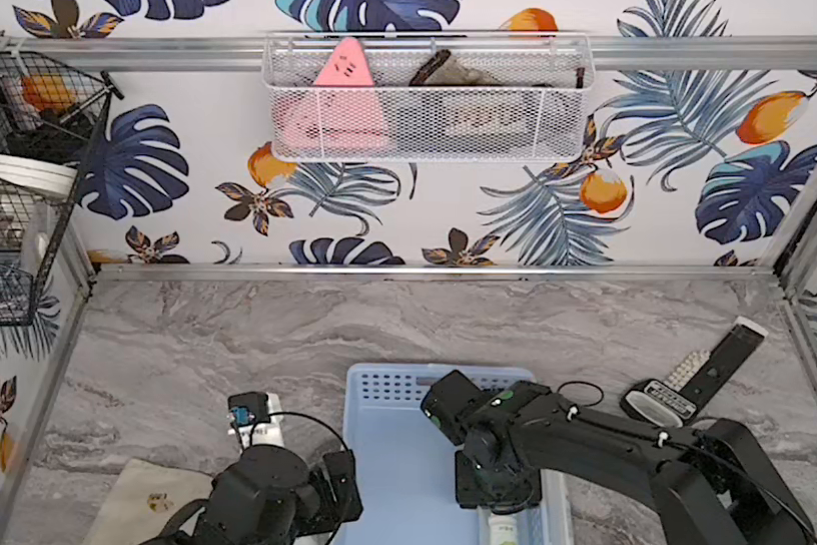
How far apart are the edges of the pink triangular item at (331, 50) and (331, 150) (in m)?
0.117
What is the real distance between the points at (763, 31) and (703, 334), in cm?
43.2
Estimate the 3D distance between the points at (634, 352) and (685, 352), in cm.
7.6
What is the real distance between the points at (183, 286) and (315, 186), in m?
0.273
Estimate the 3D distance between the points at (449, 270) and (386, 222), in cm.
14.5
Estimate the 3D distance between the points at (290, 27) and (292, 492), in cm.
63.8
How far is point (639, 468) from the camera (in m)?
0.581
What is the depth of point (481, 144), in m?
0.916
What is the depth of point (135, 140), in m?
1.089
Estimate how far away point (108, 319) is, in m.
1.181
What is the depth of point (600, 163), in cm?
112.6
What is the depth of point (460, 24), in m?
0.955
